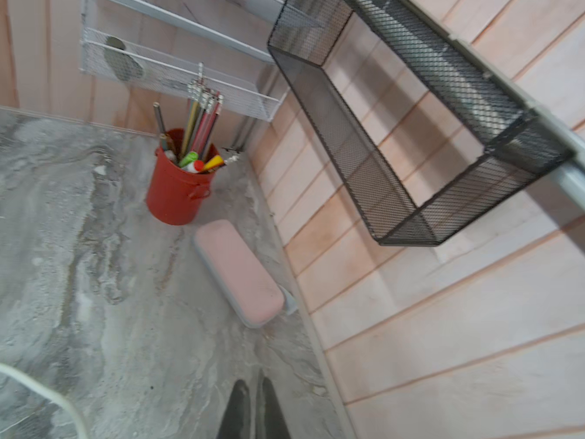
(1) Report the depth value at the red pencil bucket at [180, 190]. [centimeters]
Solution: about 43.5 centimeters
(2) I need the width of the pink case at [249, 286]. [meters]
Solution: about 0.070 meters
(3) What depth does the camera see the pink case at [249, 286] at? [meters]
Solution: about 0.440 meters
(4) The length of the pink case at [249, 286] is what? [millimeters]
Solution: about 171 millimeters
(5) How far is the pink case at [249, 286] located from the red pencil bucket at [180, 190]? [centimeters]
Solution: about 16.9 centimeters
